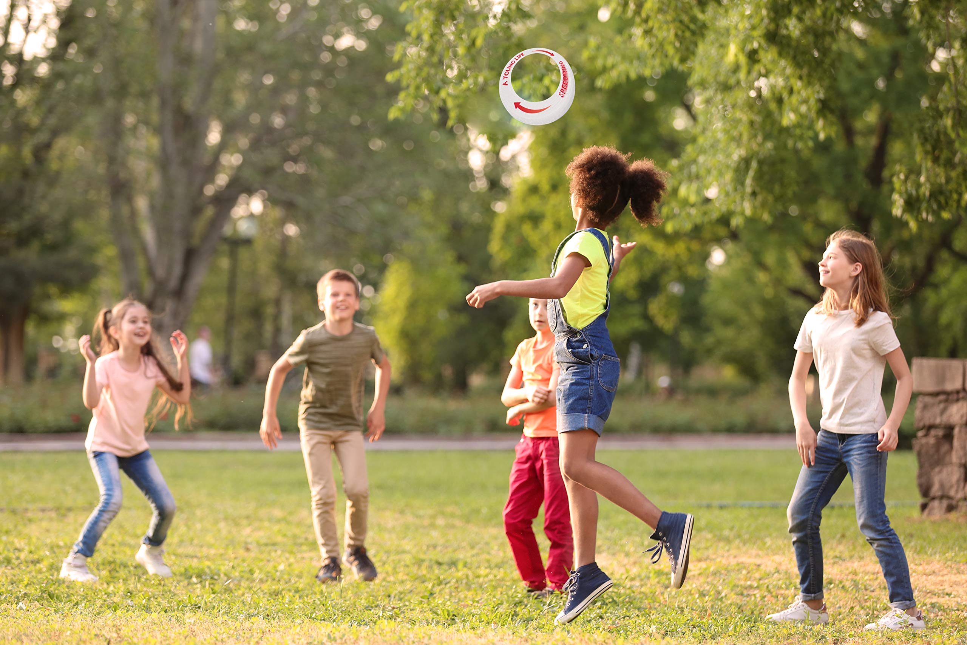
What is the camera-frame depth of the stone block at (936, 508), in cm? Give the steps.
Edges: (920, 509), (958, 504)
True size across the line of sight ≈ 34.1 cm
Apparent size = √((958 - 920)² + (509 - 504)²) = 38 px
Focal length ≈ 1900 px
Distance = focal length · true size / apparent size = 1900 · 34.1 / 38 = 1705.0 cm
